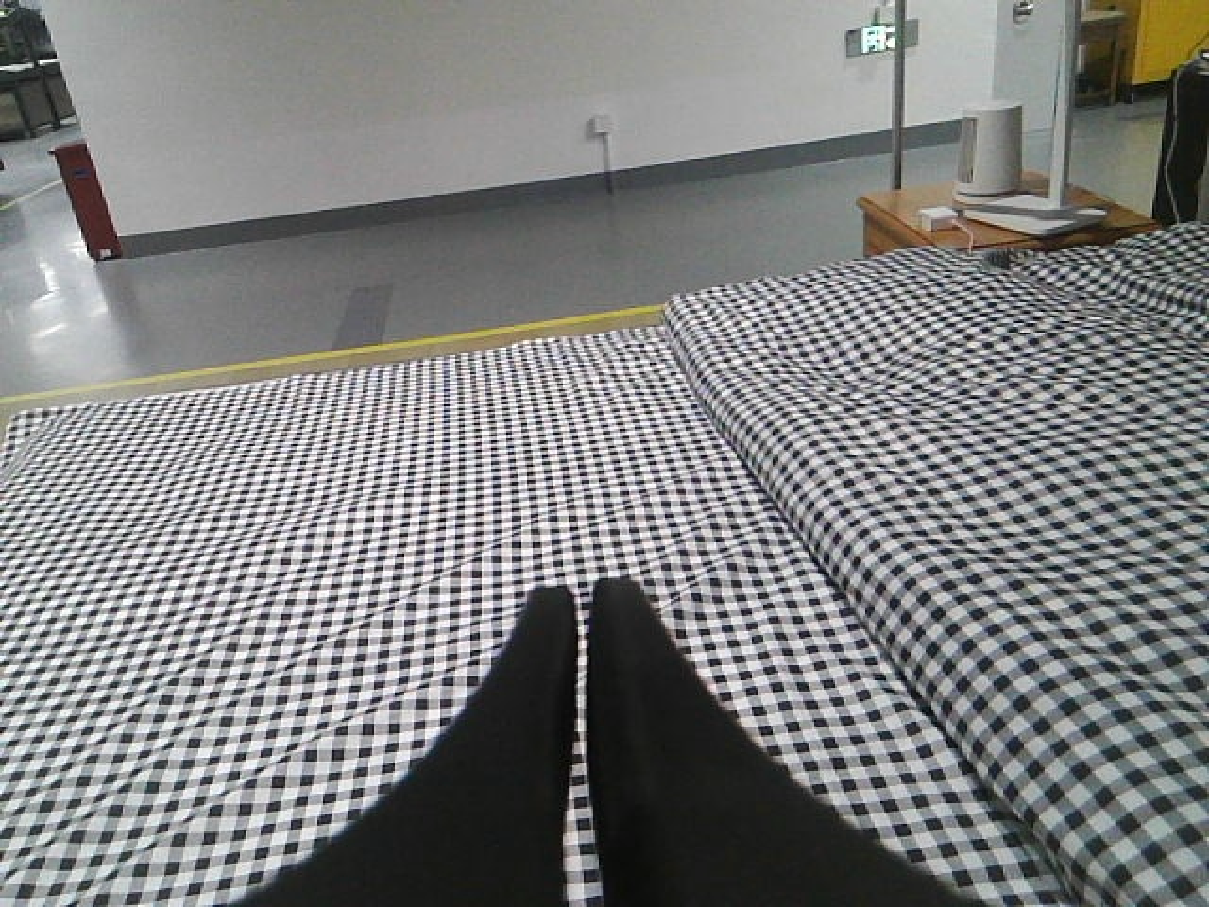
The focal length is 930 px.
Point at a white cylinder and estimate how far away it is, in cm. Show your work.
Position in the image: (992, 127)
Opposite edges: (987, 102), (987, 197)
Size in pixels = 197 − 102 = 95 px
True size ≈ 18.4 cm
Distance from the camera = focal length × true size ÷ size in pixels = 930 × 18.4 ÷ 95 = 180.1 cm
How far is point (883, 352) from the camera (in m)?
1.162
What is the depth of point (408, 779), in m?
0.075
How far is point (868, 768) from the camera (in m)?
0.667
